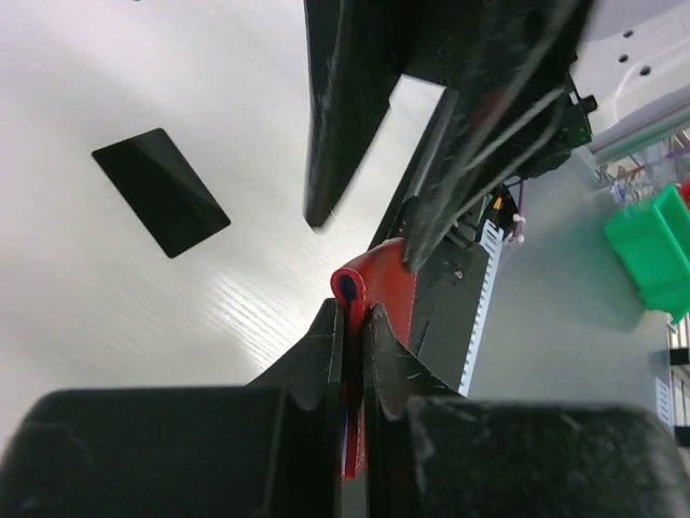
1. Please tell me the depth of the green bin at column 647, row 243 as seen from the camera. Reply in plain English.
The green bin at column 647, row 243 sits about 0.602 m away.
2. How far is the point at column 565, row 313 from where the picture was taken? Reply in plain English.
Approximately 0.521 m.
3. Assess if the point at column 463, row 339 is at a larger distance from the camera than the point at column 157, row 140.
Yes
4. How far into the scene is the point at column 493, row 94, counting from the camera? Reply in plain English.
That's 0.114 m.
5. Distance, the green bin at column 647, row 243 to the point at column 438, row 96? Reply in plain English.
They're about 0.376 m apart.
